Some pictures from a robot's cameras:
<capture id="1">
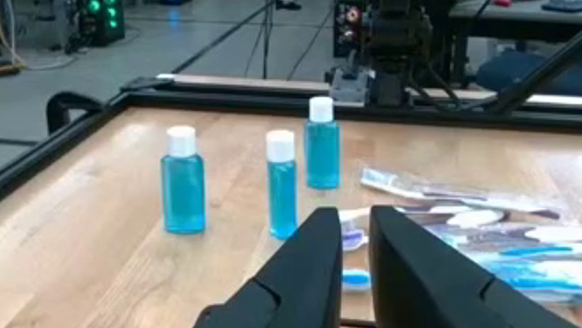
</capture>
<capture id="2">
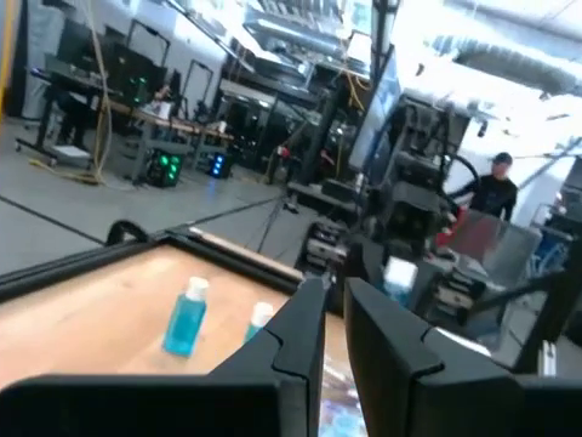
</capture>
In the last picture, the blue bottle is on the left.
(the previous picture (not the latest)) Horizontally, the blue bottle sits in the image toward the left.
